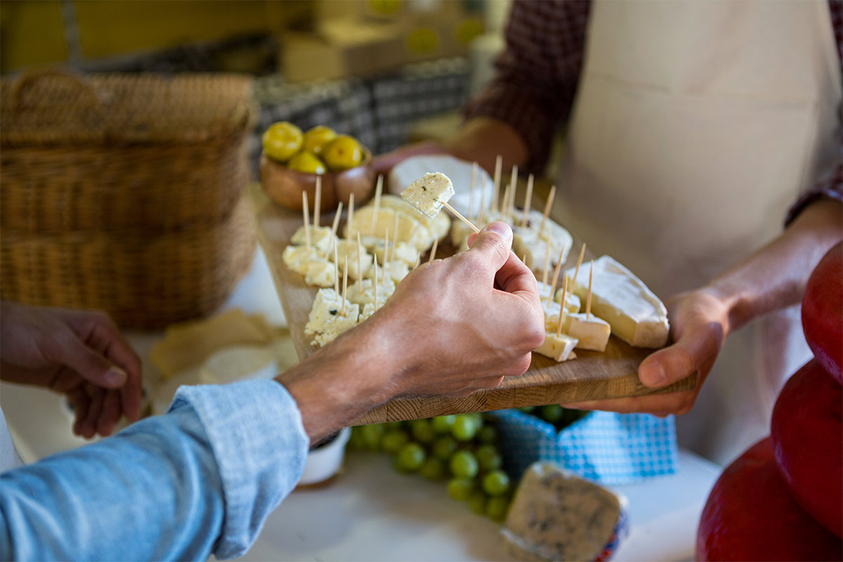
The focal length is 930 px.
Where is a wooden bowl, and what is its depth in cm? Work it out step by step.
Pixel: (331, 185)
Edge pixels: (260, 185), (374, 185)
Size in the image = 374 - 260 = 114 px
True size ≈ 10.8 cm
Distance from the camera = focal length × true size / size in the image = 930 × 10.8 / 114 = 88.1 cm
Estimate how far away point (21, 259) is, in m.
0.94
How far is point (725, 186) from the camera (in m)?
0.93
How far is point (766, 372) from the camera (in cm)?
94.0
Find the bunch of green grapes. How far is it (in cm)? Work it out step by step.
Pixel: (447, 456)
Edge pixels: (355, 427), (513, 486)
Size in the image = √((513 - 355)² + (486 - 427)²) = 169 px
True size ≈ 15.2 cm
Distance from the camera = focal length × true size / size in the image = 930 × 15.2 / 169 = 83.6 cm
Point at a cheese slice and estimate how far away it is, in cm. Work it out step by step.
Pixel: (624, 303)
Edge pixels: (581, 267), (666, 343)
Size in the image = √((666 - 581)² + (343 - 267)²) = 114 px
True size ≈ 9.2 cm
Distance from the camera = focal length × true size / size in the image = 930 × 9.2 / 114 = 75.1 cm
